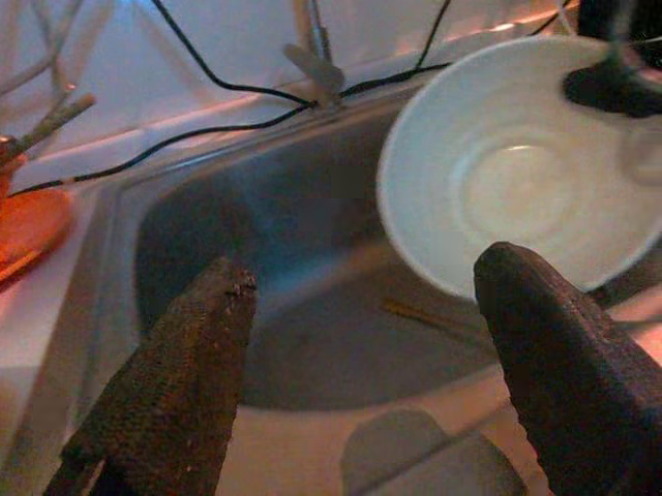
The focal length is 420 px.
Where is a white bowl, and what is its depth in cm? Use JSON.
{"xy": [490, 159], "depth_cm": 30.6}
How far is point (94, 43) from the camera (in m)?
0.423
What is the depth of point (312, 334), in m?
0.433
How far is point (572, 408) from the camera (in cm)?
6.7
